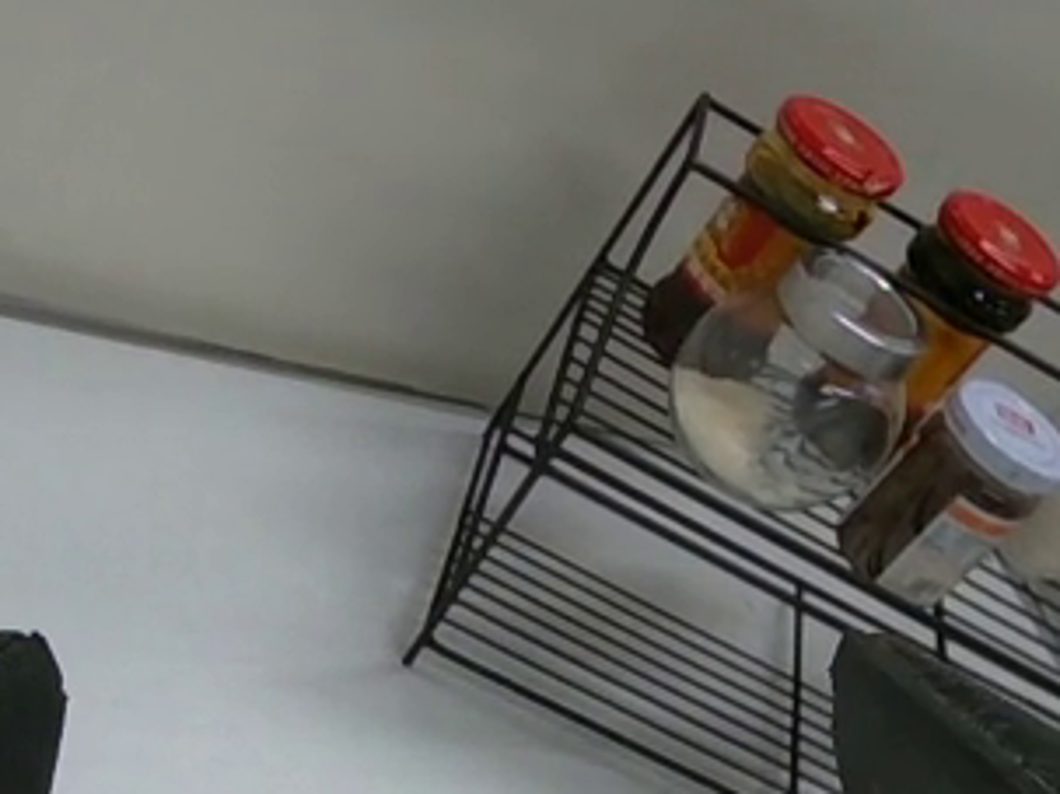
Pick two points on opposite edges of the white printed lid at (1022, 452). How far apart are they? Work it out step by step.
Physical size ≈ 6.0 cm
Endpoints: (958, 388), (1059, 489)
Apparent size = √((1059 - 958)² + (489 - 388)²) = 143 px
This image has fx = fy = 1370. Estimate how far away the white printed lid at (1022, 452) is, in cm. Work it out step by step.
Depth = focal length × physical size / apparent size = 1370 × 6.0 / 143 = 57.5 cm
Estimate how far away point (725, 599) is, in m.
0.81
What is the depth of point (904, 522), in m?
0.61
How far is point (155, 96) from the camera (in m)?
0.66
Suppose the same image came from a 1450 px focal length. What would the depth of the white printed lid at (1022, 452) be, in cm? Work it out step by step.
Depth = focal length × physical size / apparent size = 1450 × 6.0 / 143 = 60.8 cm
